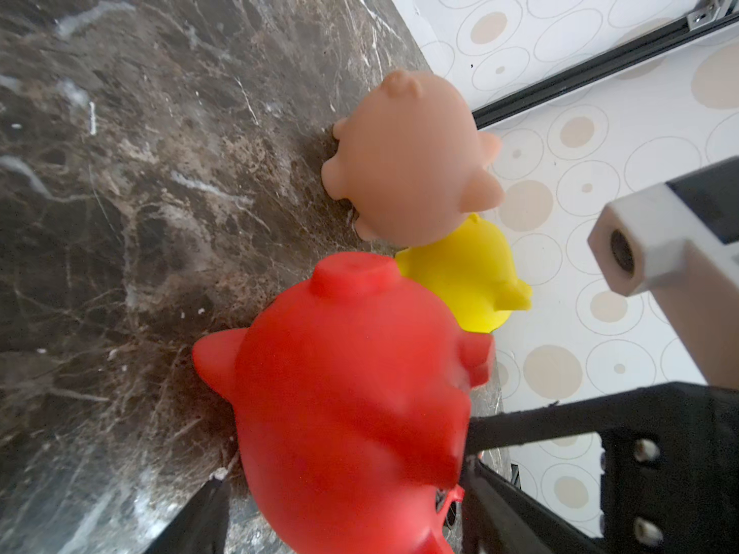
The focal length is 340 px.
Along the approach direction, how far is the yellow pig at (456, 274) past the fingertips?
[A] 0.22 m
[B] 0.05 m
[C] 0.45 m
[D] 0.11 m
[A] 0.22 m
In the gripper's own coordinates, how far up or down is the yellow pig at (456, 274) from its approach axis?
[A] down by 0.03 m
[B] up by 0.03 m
[A] down by 0.03 m
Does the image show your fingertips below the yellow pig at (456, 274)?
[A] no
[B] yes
[B] yes
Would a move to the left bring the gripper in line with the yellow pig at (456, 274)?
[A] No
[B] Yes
[A] No
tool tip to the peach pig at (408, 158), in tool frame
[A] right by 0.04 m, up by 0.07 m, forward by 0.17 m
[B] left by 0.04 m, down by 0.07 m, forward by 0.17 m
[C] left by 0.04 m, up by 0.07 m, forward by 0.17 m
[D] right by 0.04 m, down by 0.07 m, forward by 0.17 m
[A] right by 0.04 m, up by 0.07 m, forward by 0.17 m
